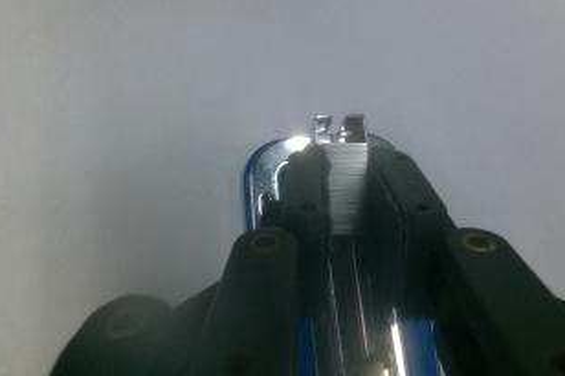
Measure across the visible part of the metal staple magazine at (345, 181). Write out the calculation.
Actual size ≈ 2.1 cm
Edges: (345, 143), (345, 233)
Apparent size = 233 - 143 = 90 px
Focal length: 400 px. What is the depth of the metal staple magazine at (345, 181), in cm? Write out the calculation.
Distance = focal length * actual size / apparent size = 400 * 2.1 / 90 = 9.3 cm
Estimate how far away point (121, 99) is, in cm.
15.2
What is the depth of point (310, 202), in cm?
7.6
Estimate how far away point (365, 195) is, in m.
0.093
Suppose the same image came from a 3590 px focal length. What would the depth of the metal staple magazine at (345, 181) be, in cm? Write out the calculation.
Distance = focal length * actual size / apparent size = 3590 * 2.1 / 90 = 83.8 cm
